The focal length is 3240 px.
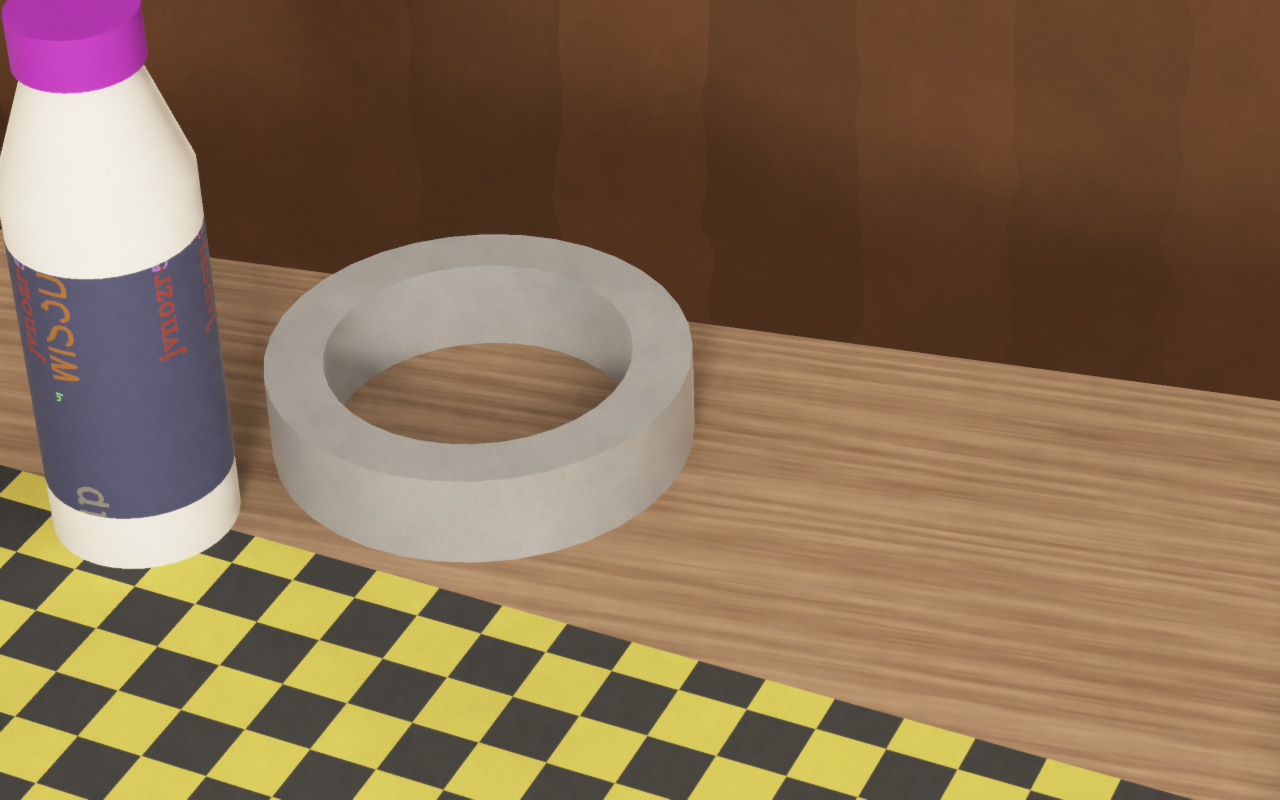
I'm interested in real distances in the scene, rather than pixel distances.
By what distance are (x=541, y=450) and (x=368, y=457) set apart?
4.1 cm

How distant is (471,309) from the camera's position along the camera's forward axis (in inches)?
32.76

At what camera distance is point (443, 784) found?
703mm

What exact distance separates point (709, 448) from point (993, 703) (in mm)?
115

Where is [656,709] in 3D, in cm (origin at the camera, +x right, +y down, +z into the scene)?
(0.4, 6.9, 72.1)

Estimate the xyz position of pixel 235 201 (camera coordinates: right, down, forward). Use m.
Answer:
(-0.145, -0.071, 1.165)

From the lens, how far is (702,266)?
1.12 meters

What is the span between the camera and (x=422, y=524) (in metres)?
0.76

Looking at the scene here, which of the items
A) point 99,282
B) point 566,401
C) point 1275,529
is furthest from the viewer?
point 566,401

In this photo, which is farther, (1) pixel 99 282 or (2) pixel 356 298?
(2) pixel 356 298

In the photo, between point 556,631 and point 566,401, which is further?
point 566,401

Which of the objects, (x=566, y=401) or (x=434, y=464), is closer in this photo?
(x=434, y=464)

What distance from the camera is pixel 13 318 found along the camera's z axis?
0.85 m

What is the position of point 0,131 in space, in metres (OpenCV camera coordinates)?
(-0.232, -0.097, 1.176)

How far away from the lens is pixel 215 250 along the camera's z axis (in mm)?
1181

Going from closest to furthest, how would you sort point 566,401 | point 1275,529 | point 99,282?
point 99,282 → point 1275,529 → point 566,401

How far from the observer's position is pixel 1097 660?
73.0 centimetres

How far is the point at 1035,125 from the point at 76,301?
425 millimetres

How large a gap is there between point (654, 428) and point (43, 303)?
14.7 cm

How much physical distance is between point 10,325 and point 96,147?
0.516ft

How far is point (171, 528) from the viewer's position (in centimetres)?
76.3

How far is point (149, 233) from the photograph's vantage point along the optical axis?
71.7 cm

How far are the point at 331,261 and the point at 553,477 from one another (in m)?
0.43
